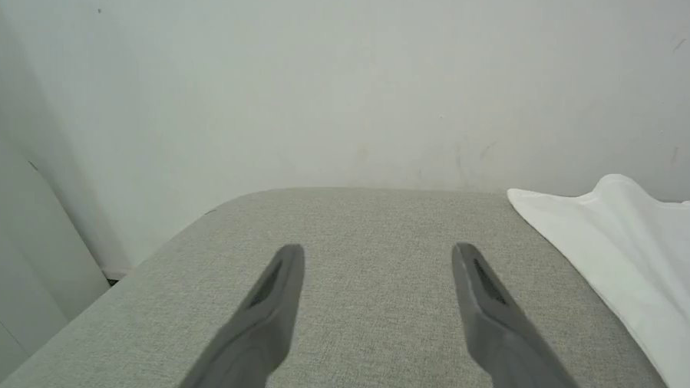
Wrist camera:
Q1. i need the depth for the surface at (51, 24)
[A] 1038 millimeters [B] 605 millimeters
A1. [B]

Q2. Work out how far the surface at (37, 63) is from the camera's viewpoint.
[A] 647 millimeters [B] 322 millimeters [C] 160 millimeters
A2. [A]

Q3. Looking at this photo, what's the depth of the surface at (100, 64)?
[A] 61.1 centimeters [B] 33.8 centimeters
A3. [A]

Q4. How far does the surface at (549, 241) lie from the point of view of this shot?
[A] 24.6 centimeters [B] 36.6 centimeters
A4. [A]

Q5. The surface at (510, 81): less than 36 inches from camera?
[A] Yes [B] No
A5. [A]

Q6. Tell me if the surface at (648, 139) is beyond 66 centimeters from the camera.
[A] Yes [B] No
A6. [B]

